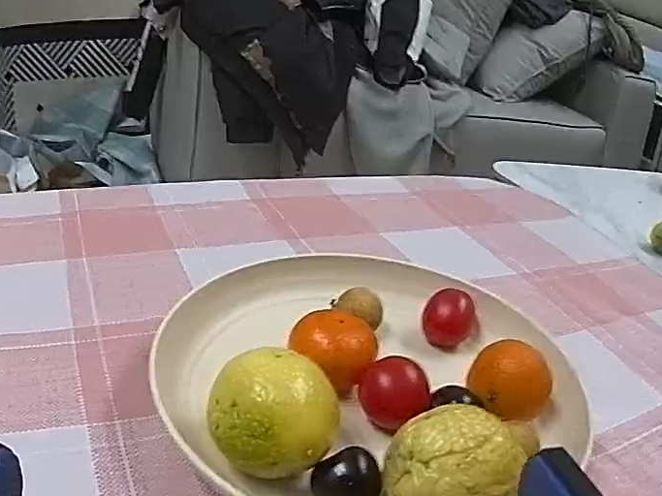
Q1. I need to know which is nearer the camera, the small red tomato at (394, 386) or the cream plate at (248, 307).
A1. That would be the small red tomato.

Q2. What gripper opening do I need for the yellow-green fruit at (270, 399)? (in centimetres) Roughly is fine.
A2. Something like 5 centimetres.

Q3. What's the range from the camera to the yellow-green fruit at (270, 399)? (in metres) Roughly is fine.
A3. It's 0.20 metres away.

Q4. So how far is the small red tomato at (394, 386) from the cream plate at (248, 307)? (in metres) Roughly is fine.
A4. Somewhere around 0.10 metres.

